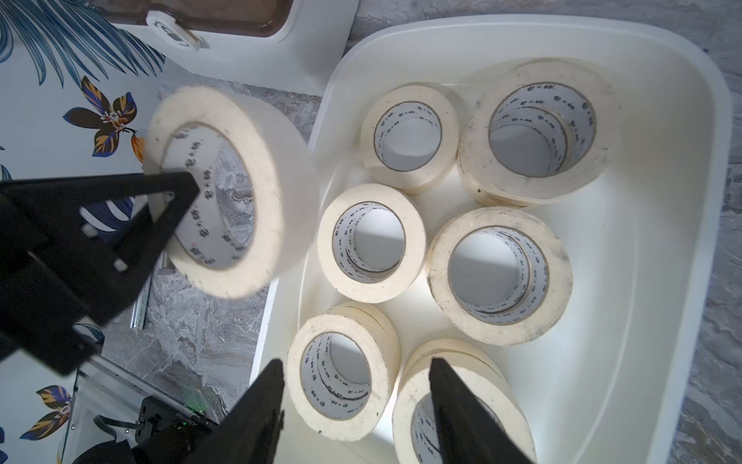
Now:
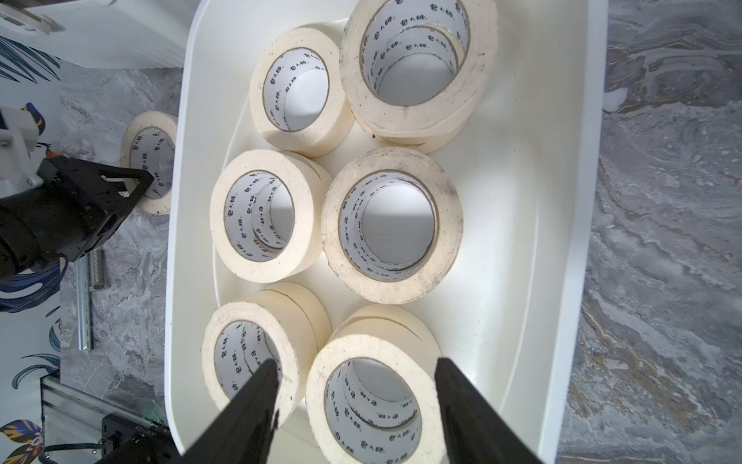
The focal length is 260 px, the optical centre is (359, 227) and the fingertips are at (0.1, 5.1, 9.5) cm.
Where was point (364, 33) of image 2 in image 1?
[496, 109]
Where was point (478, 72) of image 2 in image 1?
[600, 163]
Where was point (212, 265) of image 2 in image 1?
[302, 275]
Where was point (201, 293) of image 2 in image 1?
[290, 299]
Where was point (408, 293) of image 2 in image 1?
[511, 338]
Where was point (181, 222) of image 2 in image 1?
[286, 232]
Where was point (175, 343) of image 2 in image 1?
[267, 342]
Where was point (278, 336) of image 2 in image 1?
[372, 354]
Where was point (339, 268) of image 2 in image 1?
[444, 303]
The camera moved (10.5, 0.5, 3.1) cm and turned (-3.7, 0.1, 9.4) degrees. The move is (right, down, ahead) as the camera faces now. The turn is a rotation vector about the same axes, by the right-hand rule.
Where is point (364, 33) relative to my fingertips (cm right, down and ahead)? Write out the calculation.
Same point in image 1: (496, 109)
Lens distortion: small
Corrected for the turn = (496, 109) rotated by (3.7, -0.1, -9.4) degrees = (477, 66)
Parallax in x = 477 - 364 = 113 px
Pixels from centre = 477 - 359 = 118 px
Depth = (focal length * move right - pixels from centre * move ahead) / parallax = (260 * 10.5 - 118 * 3.1) / 113 = (2730 - 365.8) / 113 = 2364.2 / 113 = 20.9 cm
Right of the camera: about 0.4 cm
Down from the camera: about -14.5 cm
From the fingertips = (right, down, depth) - fingertips = (0.4, -14.5, 20.9) - (0.1, 5.1, 9.5) = (0.3, -19.6, 11.4) cm
Would closing now pinch that exact spot? no
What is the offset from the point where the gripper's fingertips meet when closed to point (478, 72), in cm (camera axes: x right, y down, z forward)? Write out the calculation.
Same point in image 1: (600, 163)
Lens distortion: small
Corrected for the turn = (600, 163) rotated by (3.7, -0.1, -9.4) degrees = (589, 105)
Parallax in x = 589 - 478 = 111 px
Pixels from centre = 589 - 359 = 230 px
Depth = (focal length * move right - pixels from centre * move ahead) / parallax = (260 * 10.5 - 230 * 3.1) / 111 = (2730 - 713) / 111 = 2017 / 111 = 18.2 cm
Right of the camera: about 8.4 cm
Down from the camera: about -10.1 cm
From the fingertips = (right, down, depth) - fingertips = (8.4, -10.1, 18.2) - (0.1, 5.1, 9.5) = (8.3, -15.2, 8.7) cm
Would closing now pinch that exact spot? no
